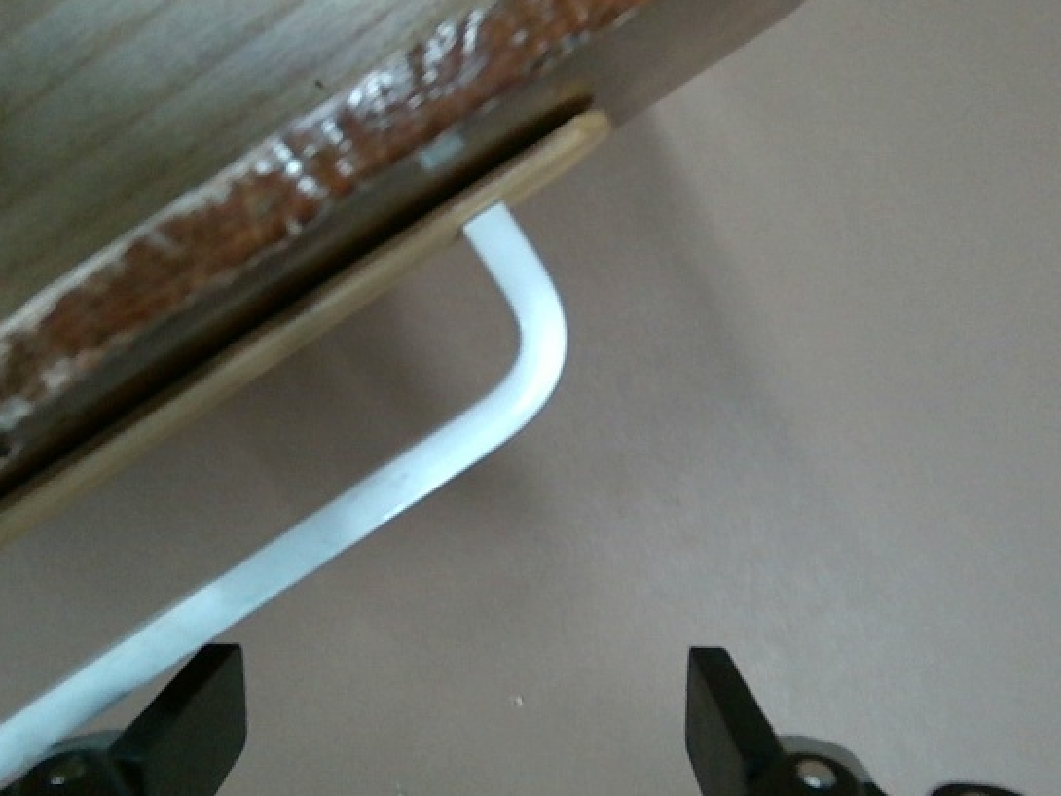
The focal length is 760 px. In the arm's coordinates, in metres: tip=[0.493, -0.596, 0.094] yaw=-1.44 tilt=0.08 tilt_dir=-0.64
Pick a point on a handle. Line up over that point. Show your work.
Handle: pixel (470, 433)
Going straight down, the gripper lands at: (467, 568)
Gap right in the image: about 0.003 m
Gap up in the image: about 0.058 m
Image right, in the arm's axes = (cos(yaw), sin(yaw)) = (cos(-1.44), sin(-1.44)) = (0.130, -0.991)
Image up, in the arm's axes = (-sin(yaw), cos(yaw)) = (0.991, 0.130)
Move = gap right * image right + gap up * image up = 0.003 * (0.130, -0.991) + 0.058 * (0.991, 0.130) = (0.058, 0.005) m
Goal = tip + move = (0.493, -0.596) + (0.058, 0.005) = (0.551, -0.591) m
Distance to move = sqrt(0.058^2 + 0.005^2) = 0.058 m
Lined up before the move (within 0.02 m)? 0.058 >= 0.02, so no
